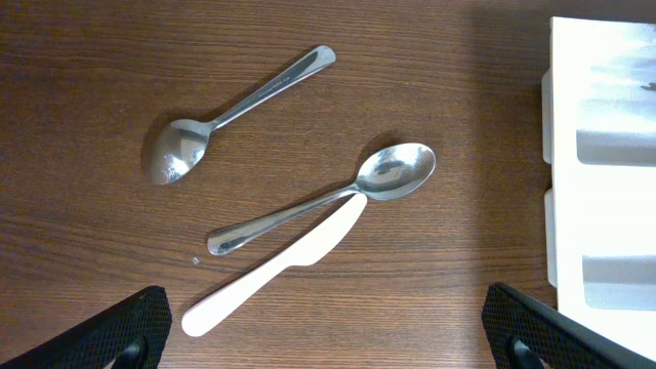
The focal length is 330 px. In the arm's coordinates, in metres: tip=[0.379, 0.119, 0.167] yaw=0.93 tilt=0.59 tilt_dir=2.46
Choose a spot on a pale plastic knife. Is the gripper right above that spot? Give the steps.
Pale plastic knife: at (212, 309)
Spot straight below the gripper: (322, 257)
Offset right in the image ~ -0.086 m
Offset up in the image ~ -0.042 m
Image right, in the arm's axes = (cos(yaw), sin(yaw)) = (cos(0.93), sin(0.93)) = (0.598, 0.802)
Image up, in the arm's axes = (-sin(yaw), cos(yaw)) = (-0.802, 0.598)
Move = offset right * image right + offset up * image up = -0.086 * (0.598, 0.802) + (-0.042) * (-0.802, 0.598) = (-0.018, -0.094) m
New position = tip + move = (0.379, 0.119) + (-0.018, -0.094) = (0.361, 0.025) m
Distance to move = sqrt((-0.018)**2 + (-0.094)**2) = 0.096 m
Lined up (within 0.02 m)? 0.096 >= 0.02, so no
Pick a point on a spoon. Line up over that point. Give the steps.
Spoon: at (395, 170)
Spot straight below the gripper: (322, 257)
Offset right in the image ~ 0.060 m
Offset up in the image ~ 0.071 m
Image right, in the arm's axes = (cos(yaw), sin(yaw)) = (cos(0.93), sin(0.93)) = (0.598, 0.802)
Image up, in the arm's axes = (-sin(yaw), cos(yaw)) = (-0.802, 0.598)
Move = offset right * image right + offset up * image up = 0.060 * (0.598, 0.802) + 0.071 * (-0.802, 0.598) = (-0.021, 0.091) m
New position = tip + move = (0.379, 0.119) + (-0.021, 0.091) = (0.358, 0.210) m
Distance to move = sqrt((-0.021)**2 + 0.091**2) = 0.093 m
Lined up before moving (within 0.02 m)? 0.093 >= 0.02, so no
